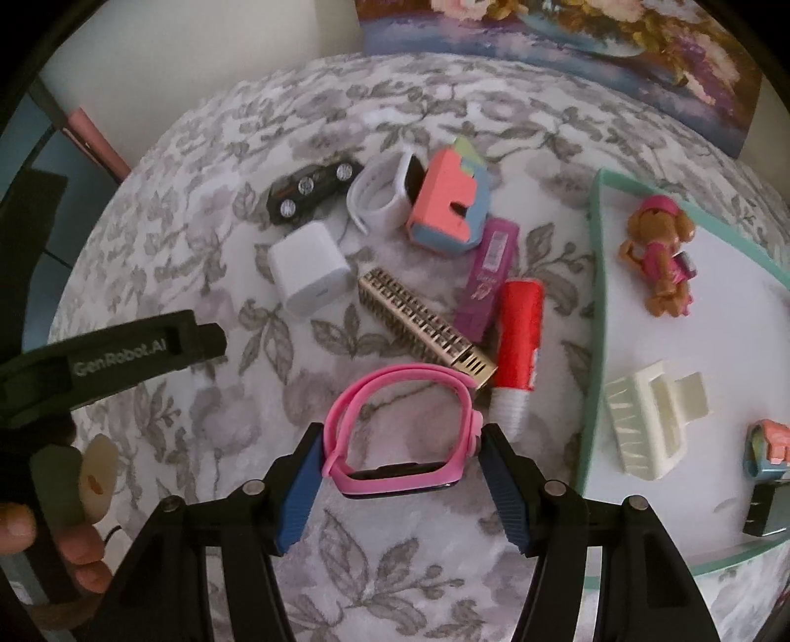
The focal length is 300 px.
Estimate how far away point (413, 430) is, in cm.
14.3
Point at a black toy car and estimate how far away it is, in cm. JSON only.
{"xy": [310, 190], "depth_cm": 16.9}
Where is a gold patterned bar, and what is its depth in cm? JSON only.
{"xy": [424, 325], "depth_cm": 13.9}
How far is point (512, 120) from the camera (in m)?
0.196
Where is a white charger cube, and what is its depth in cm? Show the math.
Position in the image: (309, 266)
Endpoints: (277, 289), (339, 249)
Size in pixels = sqrt((339 - 277)^2 + (289 - 249)^2) = 74 px
Real size: about 3.9 cm
Depth = focal length * real size / size in pixels = 300 * 3.9 / 74 = 15.8 cm
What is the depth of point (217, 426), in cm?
16.1
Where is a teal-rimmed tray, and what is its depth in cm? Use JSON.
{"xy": [601, 296], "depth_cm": 12.3}
